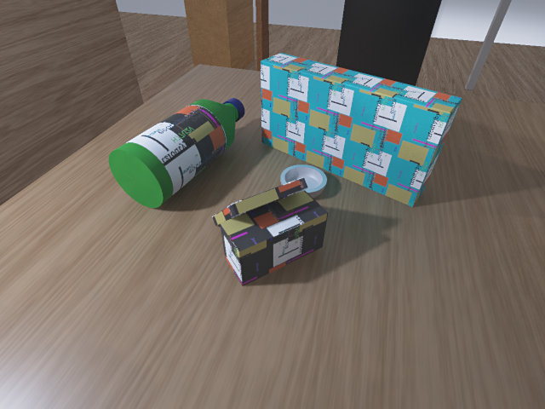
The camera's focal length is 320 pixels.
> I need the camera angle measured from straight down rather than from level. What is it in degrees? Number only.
48
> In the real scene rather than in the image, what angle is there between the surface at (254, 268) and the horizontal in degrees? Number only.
90
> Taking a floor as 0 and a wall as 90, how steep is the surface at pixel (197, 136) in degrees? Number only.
52
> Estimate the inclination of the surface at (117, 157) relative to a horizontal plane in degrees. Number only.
90
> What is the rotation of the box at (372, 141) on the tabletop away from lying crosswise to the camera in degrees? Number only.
38
